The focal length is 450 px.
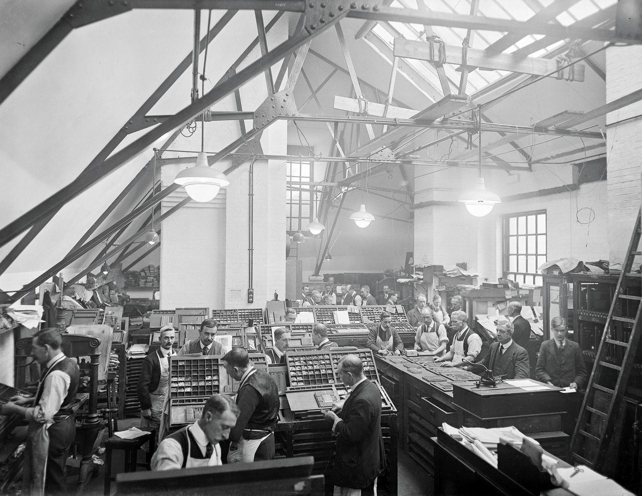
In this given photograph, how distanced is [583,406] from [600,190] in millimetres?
6996

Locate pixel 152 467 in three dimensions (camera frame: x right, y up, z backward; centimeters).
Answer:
(-105, -137, -282)

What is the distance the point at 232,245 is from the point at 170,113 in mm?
4457

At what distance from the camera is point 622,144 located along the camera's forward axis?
6859mm

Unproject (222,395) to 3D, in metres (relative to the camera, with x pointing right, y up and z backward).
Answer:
(-0.61, -0.91, -2.80)

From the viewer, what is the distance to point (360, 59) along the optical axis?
1361cm

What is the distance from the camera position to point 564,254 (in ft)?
37.4

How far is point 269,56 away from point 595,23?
3.29m

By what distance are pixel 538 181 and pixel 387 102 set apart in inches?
266

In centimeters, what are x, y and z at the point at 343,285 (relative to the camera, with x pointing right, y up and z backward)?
(95, -158, -1927)

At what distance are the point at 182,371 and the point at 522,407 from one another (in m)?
3.42

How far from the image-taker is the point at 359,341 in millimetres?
8719

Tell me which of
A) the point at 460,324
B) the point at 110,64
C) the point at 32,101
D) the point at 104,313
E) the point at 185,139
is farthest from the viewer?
the point at 185,139

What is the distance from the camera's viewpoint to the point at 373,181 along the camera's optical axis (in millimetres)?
19984

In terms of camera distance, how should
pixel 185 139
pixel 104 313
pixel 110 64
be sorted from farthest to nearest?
1. pixel 185 139
2. pixel 104 313
3. pixel 110 64

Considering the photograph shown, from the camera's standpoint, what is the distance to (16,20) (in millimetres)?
3125

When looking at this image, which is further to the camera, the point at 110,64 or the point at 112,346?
the point at 112,346

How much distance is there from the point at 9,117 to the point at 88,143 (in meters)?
1.62

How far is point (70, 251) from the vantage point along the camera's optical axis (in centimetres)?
868

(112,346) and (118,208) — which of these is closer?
(112,346)

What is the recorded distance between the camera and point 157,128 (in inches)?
167

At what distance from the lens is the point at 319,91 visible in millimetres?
16000

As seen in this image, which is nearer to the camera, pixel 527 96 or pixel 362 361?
pixel 362 361
